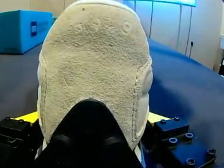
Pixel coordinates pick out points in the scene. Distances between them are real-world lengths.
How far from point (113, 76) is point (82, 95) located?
19 millimetres

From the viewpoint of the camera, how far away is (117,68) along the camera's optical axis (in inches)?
2.85

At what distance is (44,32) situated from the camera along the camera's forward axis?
0.511 meters

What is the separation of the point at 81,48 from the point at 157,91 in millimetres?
198

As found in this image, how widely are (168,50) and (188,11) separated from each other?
79.48 inches

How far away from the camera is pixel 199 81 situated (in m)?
0.290

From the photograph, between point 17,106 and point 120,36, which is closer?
point 120,36

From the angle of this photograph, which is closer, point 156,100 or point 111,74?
point 111,74

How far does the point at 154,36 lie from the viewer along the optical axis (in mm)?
2090

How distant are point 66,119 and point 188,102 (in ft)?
0.695

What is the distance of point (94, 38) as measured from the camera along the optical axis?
68mm

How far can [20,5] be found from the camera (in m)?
1.803

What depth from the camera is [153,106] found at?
0.194 meters

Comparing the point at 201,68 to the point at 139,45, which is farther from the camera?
the point at 201,68

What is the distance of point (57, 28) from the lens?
0.067 metres

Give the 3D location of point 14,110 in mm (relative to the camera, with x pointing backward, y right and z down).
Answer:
(-140, -124, 41)

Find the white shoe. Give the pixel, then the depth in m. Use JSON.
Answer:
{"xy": [95, 58], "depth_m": 0.070}

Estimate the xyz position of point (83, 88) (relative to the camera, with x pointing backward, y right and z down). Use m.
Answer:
(-0.070, -0.015, 0.002)
